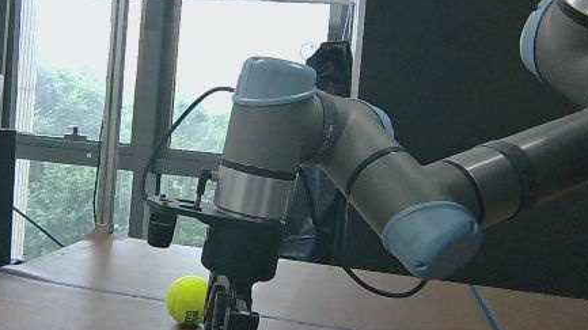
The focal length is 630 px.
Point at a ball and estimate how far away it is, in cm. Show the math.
Position in the image: (188, 294)
Edge pixels: (181, 328), (189, 275)
Apparent size = √((189 - 181)² + (328 - 275)²) = 54 px
Physical size ≈ 7.0 cm
Depth = focal length × physical size / apparent size = 630 × 7.0 / 54 = 81.7 cm
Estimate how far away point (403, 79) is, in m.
2.218
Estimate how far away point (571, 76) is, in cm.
76.6
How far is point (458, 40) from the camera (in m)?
2.198
